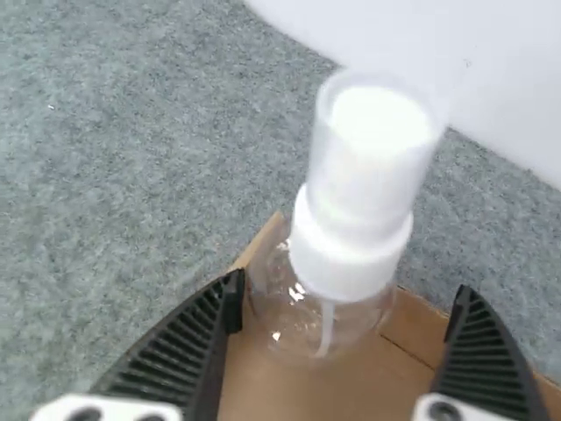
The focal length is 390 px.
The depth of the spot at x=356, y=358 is 18.2 cm.
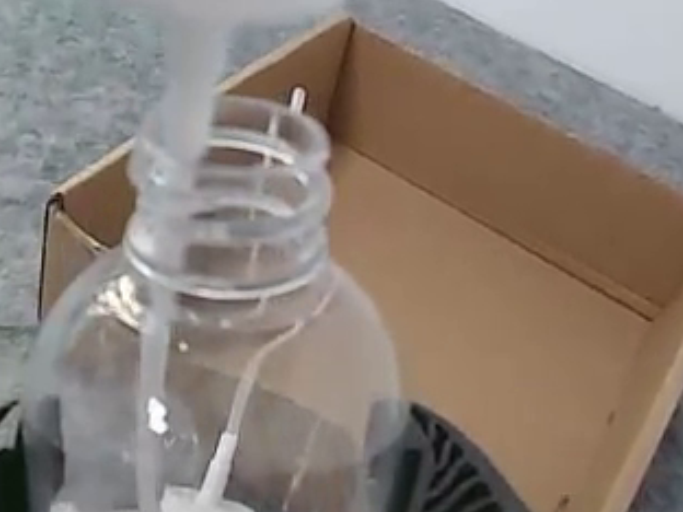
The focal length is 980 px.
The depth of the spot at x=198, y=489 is 11.7 cm.
